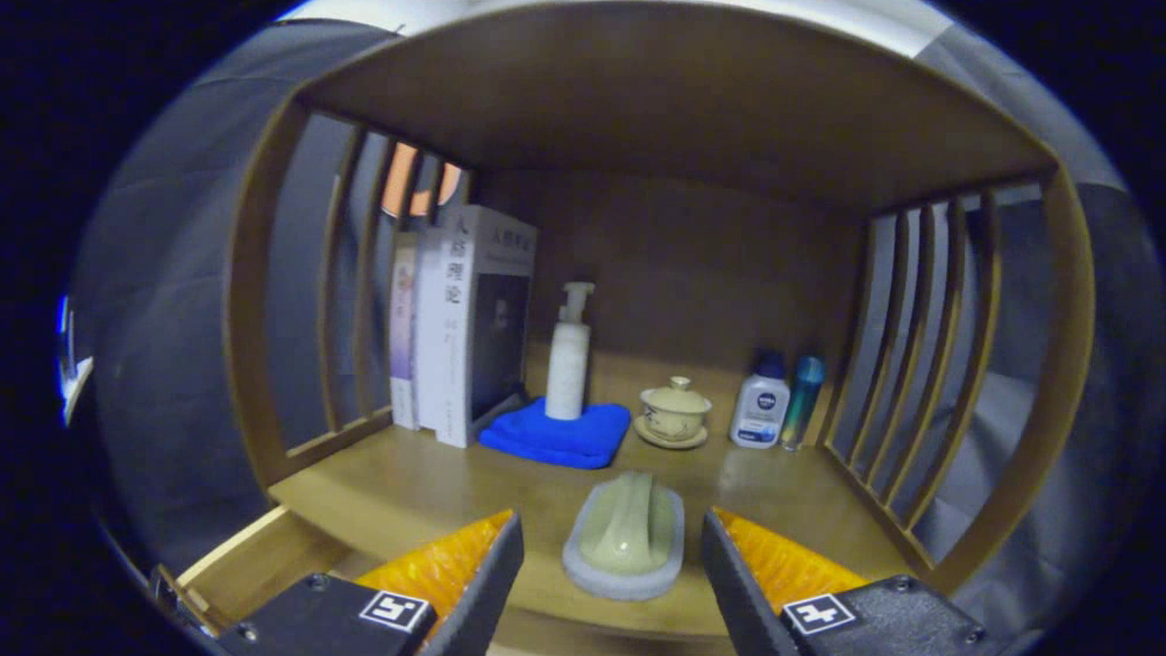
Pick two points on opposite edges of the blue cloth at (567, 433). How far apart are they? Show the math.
True size: about 14.4 cm
Edges: (487, 427), (622, 438)
Size in pixels = sqrt((622 - 487)^2 + (438 - 427)^2) = 135 px
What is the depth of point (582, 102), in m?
0.220
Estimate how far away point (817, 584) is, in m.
0.079
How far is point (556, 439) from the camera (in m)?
0.363
